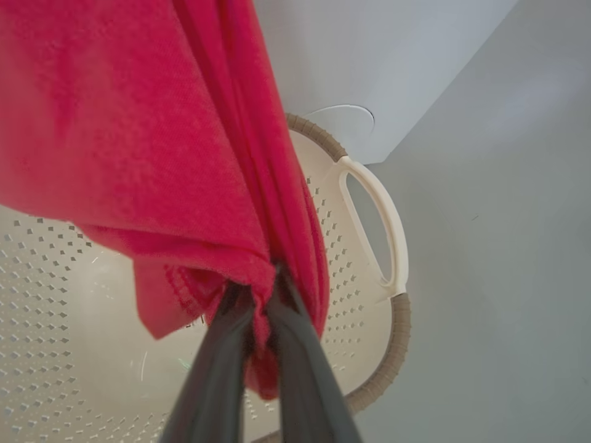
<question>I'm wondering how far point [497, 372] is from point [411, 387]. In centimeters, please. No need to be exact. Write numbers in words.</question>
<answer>Twelve centimetres.</answer>
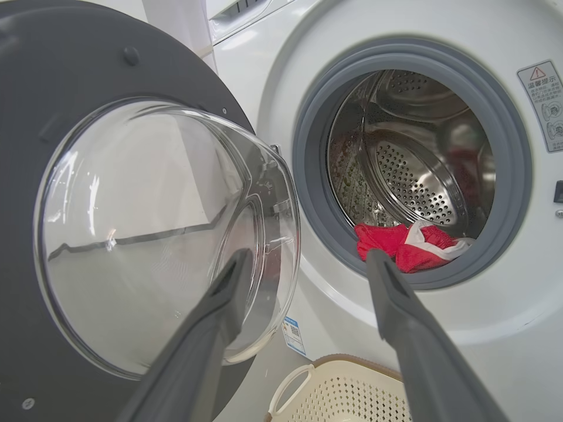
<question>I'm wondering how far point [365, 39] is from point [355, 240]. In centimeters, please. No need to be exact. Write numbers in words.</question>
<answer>Thirty-one centimetres.</answer>
